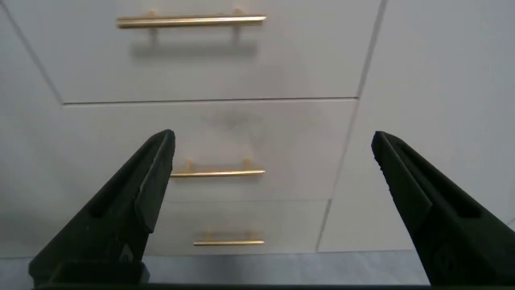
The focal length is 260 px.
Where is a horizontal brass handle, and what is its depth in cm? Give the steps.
Location: (210, 20)
Opposite edges: (117, 23), (265, 19)
Size in pixels = sqrt((265 - 117)^2 + (23 - 19)^2) = 148 px
Actual size: about 14.3 cm
Distance = focal length * actual size / size in pixels = 260 * 14.3 / 148 = 25.1 cm
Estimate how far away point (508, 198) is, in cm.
52.4
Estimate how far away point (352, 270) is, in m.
0.708
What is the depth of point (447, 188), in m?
0.085
